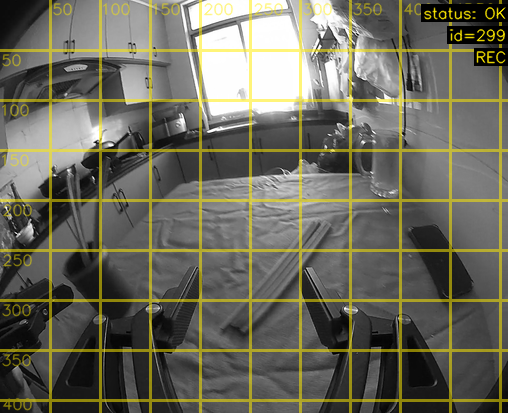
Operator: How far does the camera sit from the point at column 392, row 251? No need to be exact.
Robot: 25 cm
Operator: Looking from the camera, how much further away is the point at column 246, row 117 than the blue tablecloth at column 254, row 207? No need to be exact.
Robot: 137 cm
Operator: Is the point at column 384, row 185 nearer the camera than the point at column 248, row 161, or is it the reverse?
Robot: the point at column 384, row 185
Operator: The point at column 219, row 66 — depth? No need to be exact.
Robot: 161 cm
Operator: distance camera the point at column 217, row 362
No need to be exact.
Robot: 17 cm
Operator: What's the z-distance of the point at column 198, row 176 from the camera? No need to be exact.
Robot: 169 cm
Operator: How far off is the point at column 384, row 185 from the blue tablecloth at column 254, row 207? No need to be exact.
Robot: 32 cm
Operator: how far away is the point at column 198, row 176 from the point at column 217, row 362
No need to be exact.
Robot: 167 cm
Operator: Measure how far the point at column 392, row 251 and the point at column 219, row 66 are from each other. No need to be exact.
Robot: 225 cm
